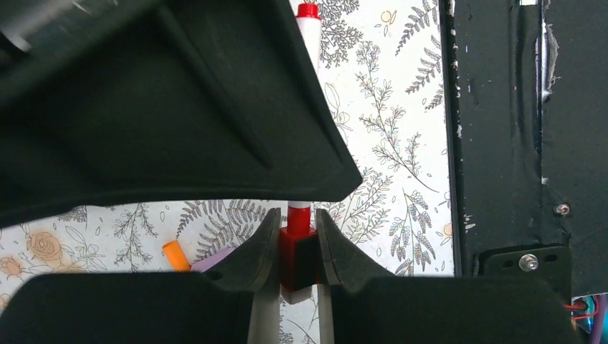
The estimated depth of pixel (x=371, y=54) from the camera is 9.0 in.
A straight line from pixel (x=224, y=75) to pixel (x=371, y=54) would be 7.0 in long.
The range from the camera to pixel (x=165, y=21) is 2.4 in.
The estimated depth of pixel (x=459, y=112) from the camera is 9.2 in.
